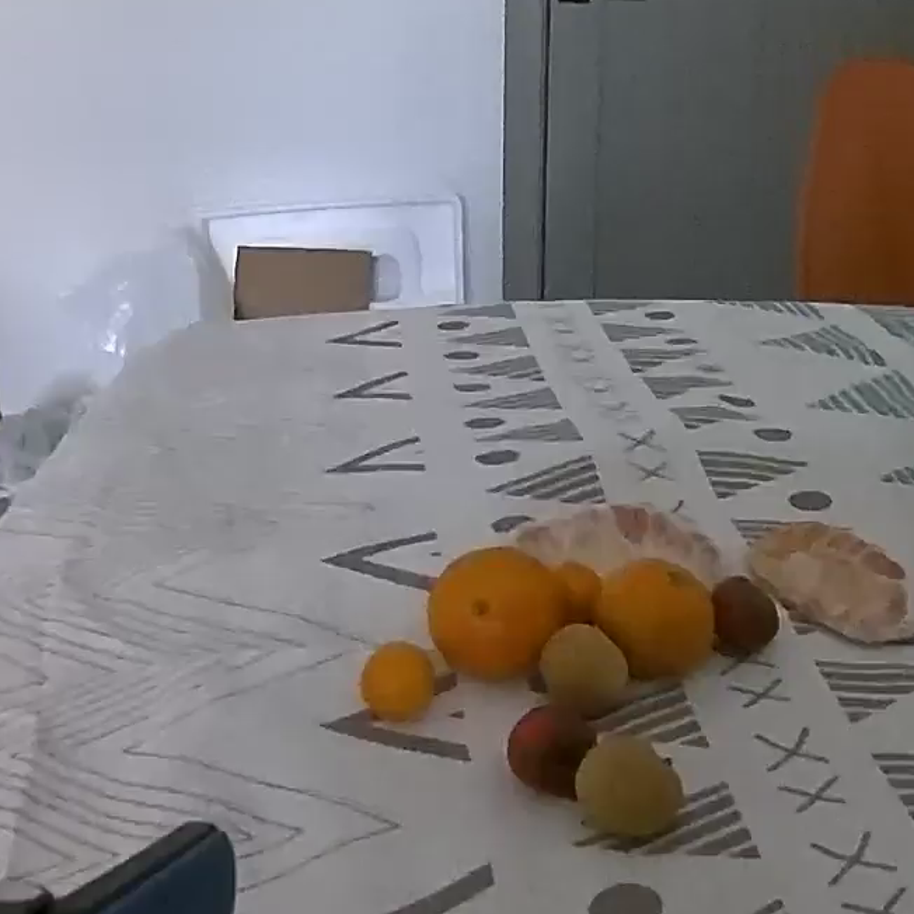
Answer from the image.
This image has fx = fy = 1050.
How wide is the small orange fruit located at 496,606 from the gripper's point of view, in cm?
3.9
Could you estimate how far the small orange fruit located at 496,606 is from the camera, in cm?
31.5
